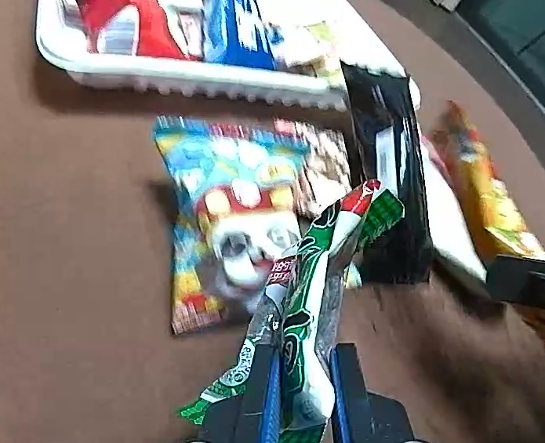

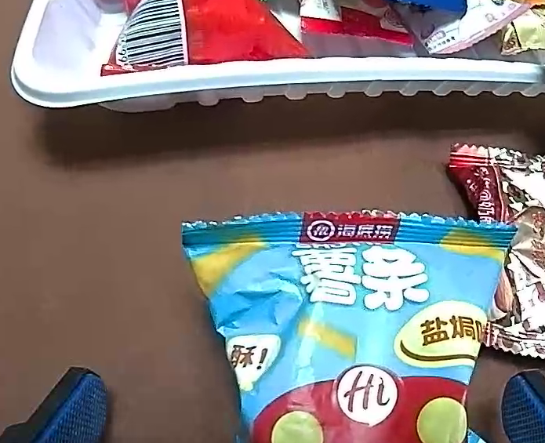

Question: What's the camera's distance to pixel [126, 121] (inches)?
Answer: 7 in.

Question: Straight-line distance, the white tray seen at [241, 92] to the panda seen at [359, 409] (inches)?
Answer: 4 in.

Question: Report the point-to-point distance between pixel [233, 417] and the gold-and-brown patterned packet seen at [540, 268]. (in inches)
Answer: 4 in.

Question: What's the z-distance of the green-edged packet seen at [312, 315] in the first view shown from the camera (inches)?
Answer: 5 in.

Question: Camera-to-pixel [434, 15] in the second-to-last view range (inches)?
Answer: 88 in.

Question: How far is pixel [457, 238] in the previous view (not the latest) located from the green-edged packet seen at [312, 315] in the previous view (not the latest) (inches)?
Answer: 7 in.

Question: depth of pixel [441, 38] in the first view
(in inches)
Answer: 81 in.

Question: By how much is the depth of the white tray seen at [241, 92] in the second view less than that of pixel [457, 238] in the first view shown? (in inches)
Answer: 5 in.

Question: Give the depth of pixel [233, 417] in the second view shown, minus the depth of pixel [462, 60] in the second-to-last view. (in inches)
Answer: -74 in.

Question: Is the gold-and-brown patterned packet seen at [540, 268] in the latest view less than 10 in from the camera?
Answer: Yes.

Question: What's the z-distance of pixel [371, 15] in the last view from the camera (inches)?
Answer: 7 in.

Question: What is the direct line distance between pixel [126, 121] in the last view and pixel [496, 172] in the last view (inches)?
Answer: 5 in.

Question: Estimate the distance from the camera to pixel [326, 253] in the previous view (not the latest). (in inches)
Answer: 5 in.

